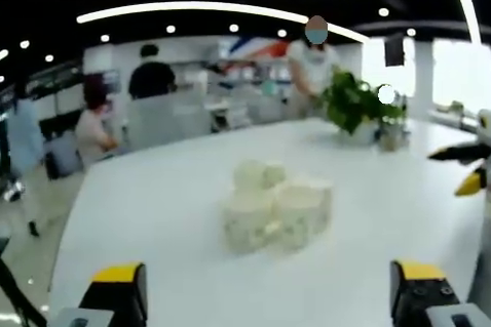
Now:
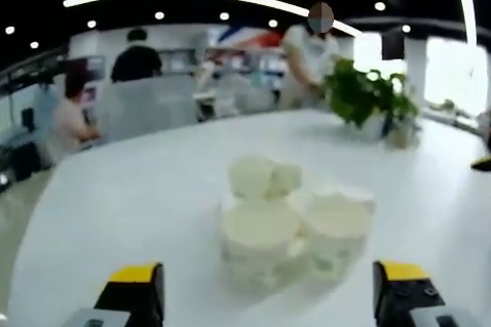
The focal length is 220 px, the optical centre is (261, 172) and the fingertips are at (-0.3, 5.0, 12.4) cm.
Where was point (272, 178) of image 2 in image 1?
[264, 175]
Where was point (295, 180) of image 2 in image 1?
[280, 176]
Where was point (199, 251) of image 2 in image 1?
[206, 244]
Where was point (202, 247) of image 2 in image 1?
[209, 240]
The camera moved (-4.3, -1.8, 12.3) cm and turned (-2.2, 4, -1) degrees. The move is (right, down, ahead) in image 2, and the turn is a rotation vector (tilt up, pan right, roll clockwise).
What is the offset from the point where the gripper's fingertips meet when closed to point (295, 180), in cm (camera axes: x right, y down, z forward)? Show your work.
Same point in image 1: (280, 176)
Lens distortion: small
With the camera's turn undone = (280, 176) rotated by (2.2, -4, 1) degrees = (265, 168)
Shift in x = 265 − 295 = -30 px
Pixels from centre = 265 − 261 = 4 px
Depth = (focal length × move right − pixels from centre × move ahead) ÷ shift = (220 × (-4.3) − 4 × 12.3) ÷ (-30) = (-946 − 49.2) ÷ (-30) = -995.2 ÷ (-30) = 33.2 cm
Right of the camera = (x − centre x) × depth ÷ focal length = (295 − 261) × 33.2 ÷ 220 = 5.1 cm
Down from the camera = (y − centre y) × depth ÷ focal length = (180 − 172) × 33.2 ÷ 220 = 1.2 cm
Offset = (right, down, depth) − fingertips = (5.1, 1.2, 33.2) − (-0.3, 5.0, 12.4) = (5.4, -3.8, 20.8) cm
Is that point where the fingertips would close? no
